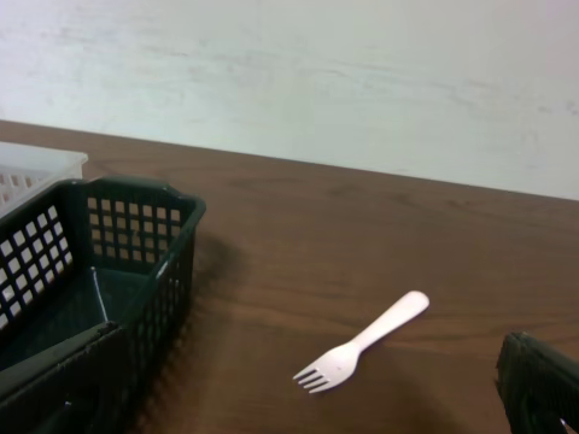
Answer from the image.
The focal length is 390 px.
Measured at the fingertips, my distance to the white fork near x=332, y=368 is 21.3 cm.
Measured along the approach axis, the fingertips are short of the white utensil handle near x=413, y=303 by 22.5 cm.
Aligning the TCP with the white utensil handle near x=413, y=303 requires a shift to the right.
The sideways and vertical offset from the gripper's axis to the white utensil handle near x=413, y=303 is 9.3 cm to the right and 15.3 cm down.
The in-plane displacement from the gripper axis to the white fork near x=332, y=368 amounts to 1.5 cm to the right and 15.4 cm down.
